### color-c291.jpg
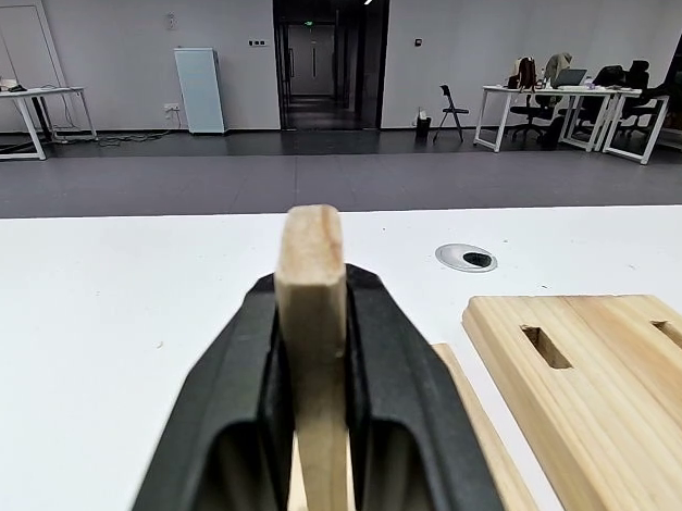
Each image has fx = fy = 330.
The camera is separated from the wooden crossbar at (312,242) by 6.1cm.
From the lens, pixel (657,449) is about 15.3cm away.
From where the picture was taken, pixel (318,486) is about 7.8cm away.
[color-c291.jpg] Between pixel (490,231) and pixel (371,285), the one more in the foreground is pixel (371,285).
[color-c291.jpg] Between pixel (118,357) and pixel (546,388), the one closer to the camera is pixel (546,388).
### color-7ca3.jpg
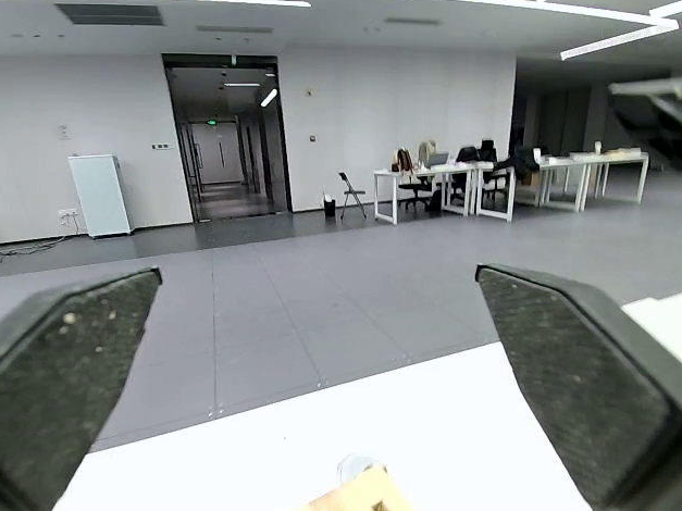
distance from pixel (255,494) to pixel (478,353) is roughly 36.0cm
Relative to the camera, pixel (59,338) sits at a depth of 5.9cm.
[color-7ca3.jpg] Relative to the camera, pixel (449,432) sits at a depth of 36.8cm.
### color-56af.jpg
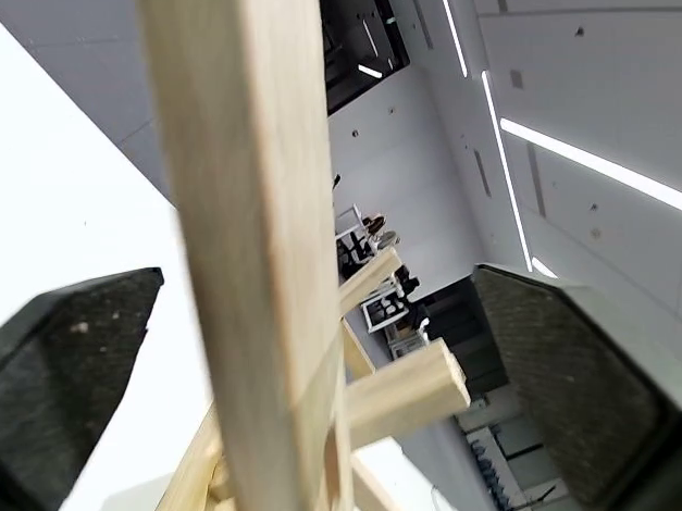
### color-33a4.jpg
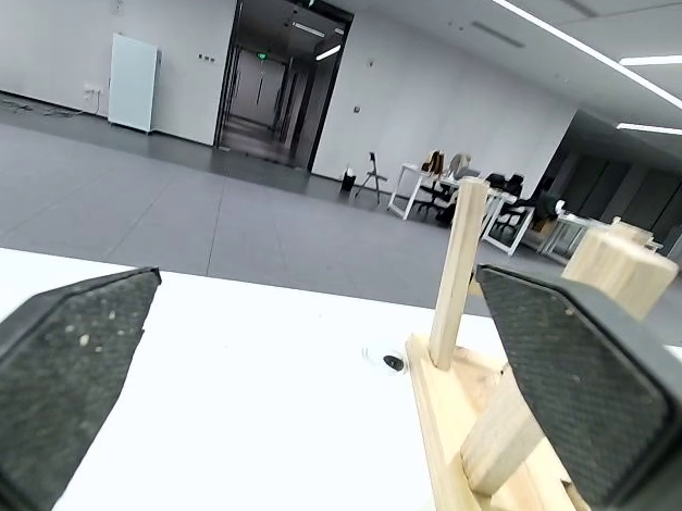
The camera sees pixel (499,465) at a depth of 23.6cm.
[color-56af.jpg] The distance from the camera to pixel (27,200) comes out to 26.4cm.
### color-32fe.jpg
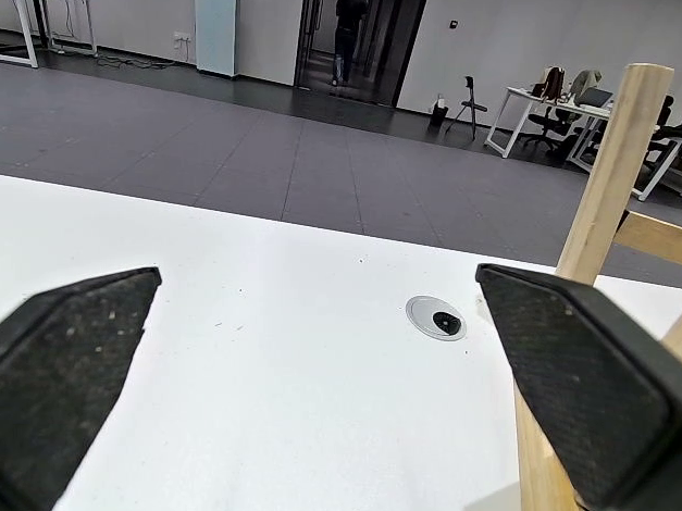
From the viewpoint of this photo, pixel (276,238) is 38.5cm away.
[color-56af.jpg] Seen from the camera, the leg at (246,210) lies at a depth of 4.6cm.
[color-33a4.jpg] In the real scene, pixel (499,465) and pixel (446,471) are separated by 4.3cm, point to point.
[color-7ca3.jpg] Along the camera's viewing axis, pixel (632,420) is 5.2cm out.
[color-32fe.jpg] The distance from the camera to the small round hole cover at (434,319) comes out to 32.4cm.
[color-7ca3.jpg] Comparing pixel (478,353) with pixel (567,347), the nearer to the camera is pixel (567,347).
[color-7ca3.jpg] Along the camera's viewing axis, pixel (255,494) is 30.3cm out.
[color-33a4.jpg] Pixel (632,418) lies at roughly 6.2cm from the camera.
